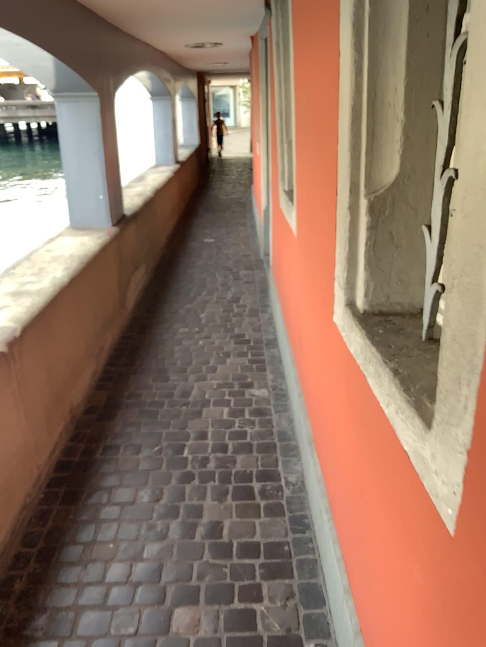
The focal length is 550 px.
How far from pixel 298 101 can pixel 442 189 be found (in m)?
0.85

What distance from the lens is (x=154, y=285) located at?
15.1ft

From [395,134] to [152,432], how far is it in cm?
185

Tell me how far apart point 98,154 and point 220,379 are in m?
1.77

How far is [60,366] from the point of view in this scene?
101 inches

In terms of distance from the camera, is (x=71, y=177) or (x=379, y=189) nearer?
(x=379, y=189)

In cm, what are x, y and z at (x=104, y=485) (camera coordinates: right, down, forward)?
(-57, 70, 224)

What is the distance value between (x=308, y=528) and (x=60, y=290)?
1.57 meters

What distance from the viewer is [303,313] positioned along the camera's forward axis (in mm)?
1944

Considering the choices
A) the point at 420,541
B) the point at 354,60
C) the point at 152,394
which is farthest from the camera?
the point at 152,394

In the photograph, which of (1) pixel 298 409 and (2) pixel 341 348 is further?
(1) pixel 298 409

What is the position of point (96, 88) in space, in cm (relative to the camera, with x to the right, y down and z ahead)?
(-92, -144, 344)

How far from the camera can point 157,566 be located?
73.0 inches

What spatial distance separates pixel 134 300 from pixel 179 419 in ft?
5.73

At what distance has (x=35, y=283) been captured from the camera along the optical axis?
8.66 feet

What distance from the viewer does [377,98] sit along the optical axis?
1.19 meters

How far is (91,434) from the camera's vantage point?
101 inches

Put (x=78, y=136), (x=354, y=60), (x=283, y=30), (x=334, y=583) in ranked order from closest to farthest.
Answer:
(x=354, y=60) → (x=334, y=583) → (x=283, y=30) → (x=78, y=136)

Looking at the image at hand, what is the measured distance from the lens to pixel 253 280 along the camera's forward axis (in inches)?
183

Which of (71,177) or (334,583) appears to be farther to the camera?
(71,177)

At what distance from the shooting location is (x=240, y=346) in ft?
11.3

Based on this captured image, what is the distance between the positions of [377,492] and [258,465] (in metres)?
1.28

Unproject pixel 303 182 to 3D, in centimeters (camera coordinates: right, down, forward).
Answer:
(19, -41, 167)
